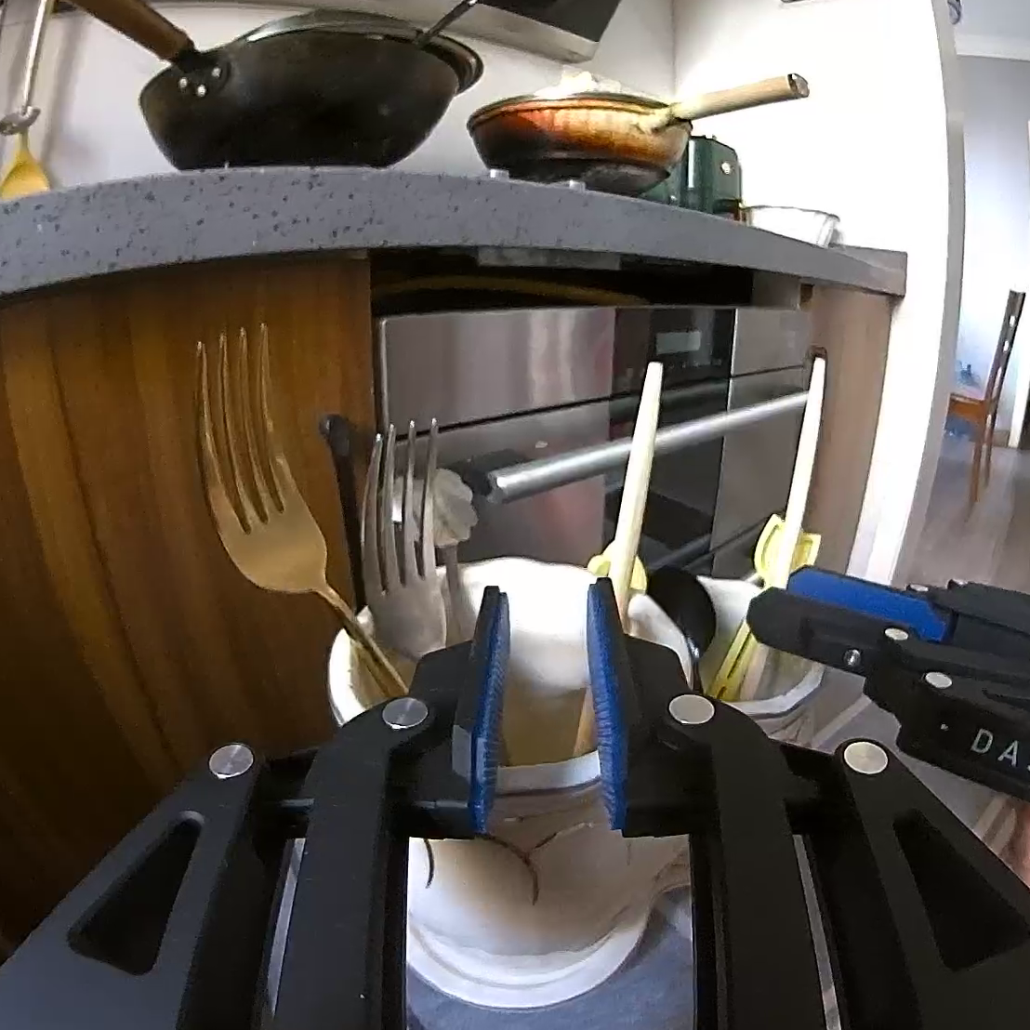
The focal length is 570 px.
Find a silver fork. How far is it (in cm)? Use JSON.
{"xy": [402, 592], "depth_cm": 14.5}
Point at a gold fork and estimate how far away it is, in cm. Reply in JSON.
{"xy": [273, 542], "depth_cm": 11.7}
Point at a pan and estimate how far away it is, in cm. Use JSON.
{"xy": [325, 88], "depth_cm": 38.7}
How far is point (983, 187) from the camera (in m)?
2.42
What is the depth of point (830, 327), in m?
0.76
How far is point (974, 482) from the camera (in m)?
1.88
